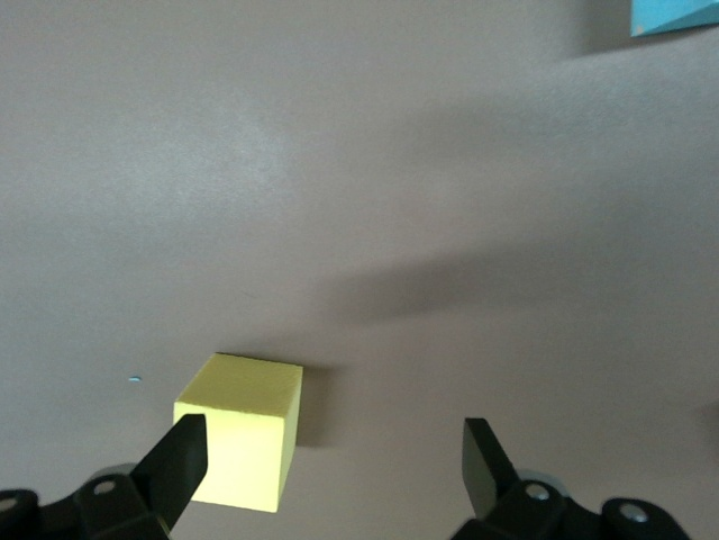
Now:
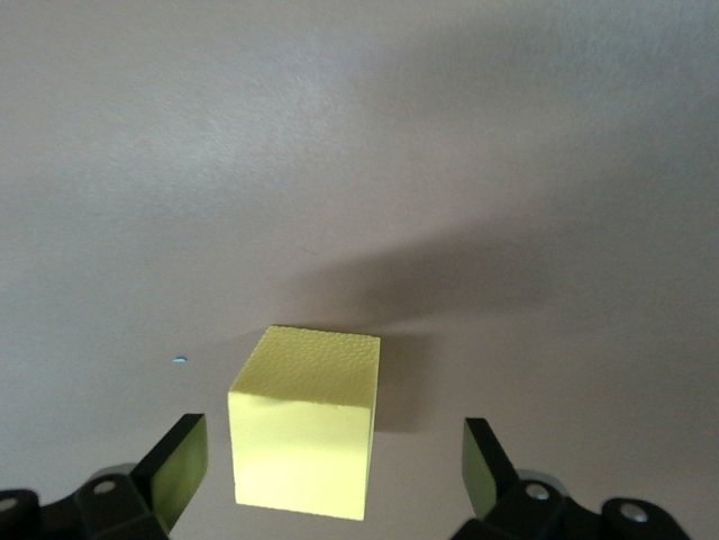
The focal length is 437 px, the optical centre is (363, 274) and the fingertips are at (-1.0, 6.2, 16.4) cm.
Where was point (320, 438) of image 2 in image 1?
[245, 441]
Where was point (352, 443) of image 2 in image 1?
[270, 447]
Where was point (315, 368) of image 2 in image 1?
[246, 387]
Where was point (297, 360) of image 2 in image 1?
[233, 380]
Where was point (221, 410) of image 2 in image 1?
[167, 423]
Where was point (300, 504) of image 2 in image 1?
[225, 498]
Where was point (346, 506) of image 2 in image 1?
[262, 500]
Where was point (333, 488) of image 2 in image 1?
[252, 484]
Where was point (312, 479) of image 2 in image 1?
[237, 476]
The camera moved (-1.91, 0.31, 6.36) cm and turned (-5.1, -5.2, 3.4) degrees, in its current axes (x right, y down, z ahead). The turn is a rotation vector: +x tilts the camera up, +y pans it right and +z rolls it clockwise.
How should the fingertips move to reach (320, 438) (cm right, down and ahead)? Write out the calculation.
Same point in image 1: (245, 441)
Lens distortion: small
With the camera's turn undone = (245, 441) rotated by (5.1, 5.2, -3.4) degrees = (298, 400)
Disparity in y = 400 - 438 = -38 px
Pixels from centre = 400 - 274 = 126 px
Depth = (focal length · move down - pixels from centre · move ahead) / disparity = (437 · 0.31 - 126 · 6.36) / (-38) = (135.47 - 801.36) / (-38) = -665.89 / (-38) = 17.5 cm
Right of the camera = (x - centre x) · depth / focal length = (320 - 363) · 17.5 / 437 = -1.7 cm
Down from the camera = (y - centre y) · depth / focal length = (438 - 274) · 17.5 / 437 = 6.6 cm
From the fingertips = (right, down, depth) - fingertips = (-1.7, 6.6, 17.5) - (-1.0, 6.2, 16.4) = (-0.7, 0.4, 1.1) cm
Between the fingers? maybe
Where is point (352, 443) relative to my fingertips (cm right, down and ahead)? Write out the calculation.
Same point in image 1: (270, 447)
Lens distortion: small
With the camera's turn undone = (270, 447) rotated by (5.1, 5.2, -3.4) degrees = (322, 405)
Disparity in y = 405 - 443 = -38 px
Pixels from centre = 405 - 274 = 131 px
Depth = (focal length · move down - pixels from centre · move ahead) / disparity = (437 · 0.31 - 131 · 6.36) / (-38) = (135.47 - 833.16) / (-38) = -697.69 / (-38) = 18.4 cm
Right of the camera = (x - centre x) · depth / focal length = (352 - 363) · 18.4 / 437 = -0.5 cm
Down from the camera = (y - centre y) · depth / focal length = (443 - 274) · 18.4 / 437 = 7.1 cm
From the fingertips = (right, down, depth) - fingertips = (-0.5, 7.1, 18.4) - (-1.0, 6.2, 16.4) = (0.5, 0.9, 2.0) cm
Between the fingers? no
